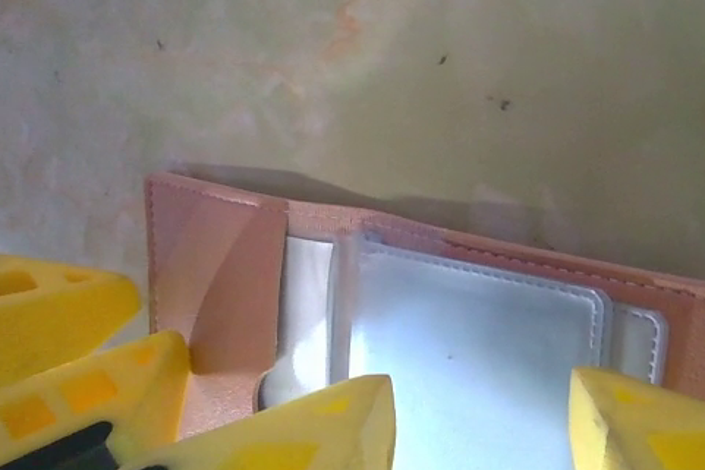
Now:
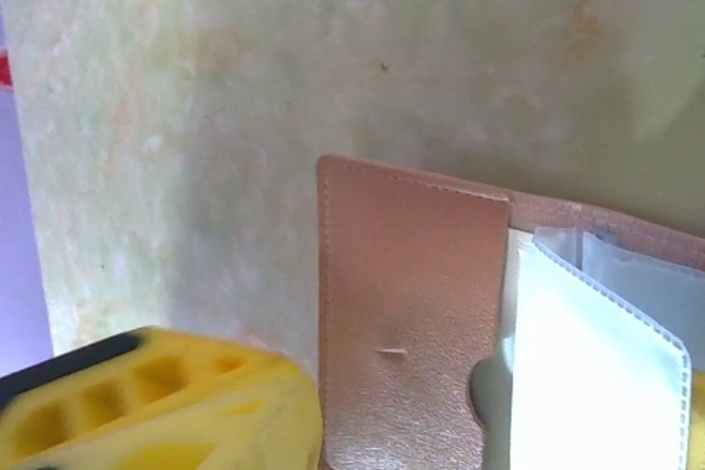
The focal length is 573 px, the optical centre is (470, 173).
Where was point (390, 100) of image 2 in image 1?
[165, 79]
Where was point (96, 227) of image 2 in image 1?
out of view
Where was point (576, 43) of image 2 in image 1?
[338, 40]
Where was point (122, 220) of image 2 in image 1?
out of view
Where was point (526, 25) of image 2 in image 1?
[296, 18]
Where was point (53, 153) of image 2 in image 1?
out of view
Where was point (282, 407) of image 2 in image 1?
on the gripper
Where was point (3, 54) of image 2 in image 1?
out of view
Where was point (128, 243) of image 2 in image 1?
out of view
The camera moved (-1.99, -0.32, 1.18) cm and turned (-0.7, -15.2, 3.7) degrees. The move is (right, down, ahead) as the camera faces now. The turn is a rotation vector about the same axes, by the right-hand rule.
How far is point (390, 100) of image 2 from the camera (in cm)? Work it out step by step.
Match in image 1: (165, 79)
Lens distortion: small
With the camera's turn undone = (165, 79) rotated by (0.7, 15.2, -3.7) degrees = (334, 95)
Parallax in x = 334 − 390 = -56 px
Pixels from centre = 334 − 470 = -136 px
Depth = (focal length × move right − pixels from centre × move ahead) / parallax = (573 × (-1.99) − (-136) × 1.18) / (-56) = (-1140.27 − (-160.48)) / (-56) = -979.79 / (-56) = 17.5 cm
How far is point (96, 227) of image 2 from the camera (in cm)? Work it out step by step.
Match in image 1: out of view, so can't triangulate
Depth by eye ≈ 37.6 cm
